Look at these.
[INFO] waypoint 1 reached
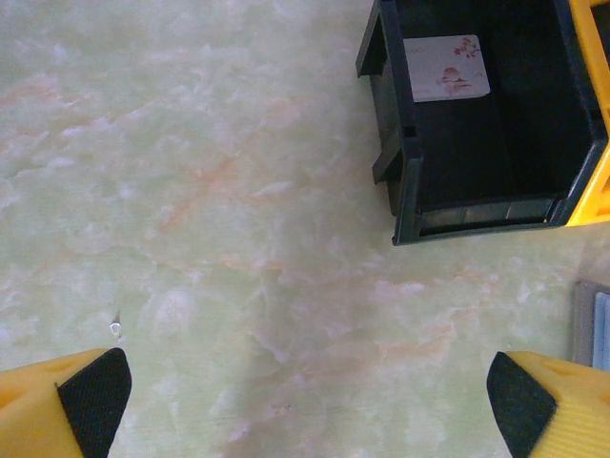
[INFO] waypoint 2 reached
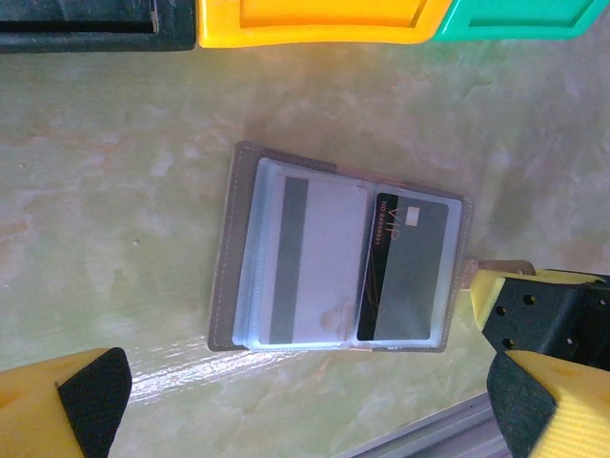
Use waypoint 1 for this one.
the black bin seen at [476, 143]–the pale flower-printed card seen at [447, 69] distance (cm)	6.6
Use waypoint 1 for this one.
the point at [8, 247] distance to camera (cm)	26.3
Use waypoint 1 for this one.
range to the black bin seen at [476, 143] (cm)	29.0
